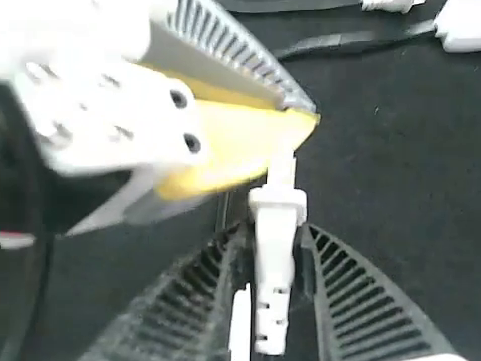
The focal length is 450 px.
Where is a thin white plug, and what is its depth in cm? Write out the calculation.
Location: (277, 205)
Opposite edges: (277, 157), (277, 354)
Size in the image = 354 - 157 = 197 px
Physical size ≈ 5.2 cm
Distance = focal length · physical size / size in the image = 450 · 5.2 / 197 = 11.9 cm
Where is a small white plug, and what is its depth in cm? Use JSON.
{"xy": [475, 22], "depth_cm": 32.3}
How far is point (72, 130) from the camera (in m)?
0.092
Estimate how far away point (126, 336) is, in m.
0.084
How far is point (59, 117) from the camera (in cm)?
9.1
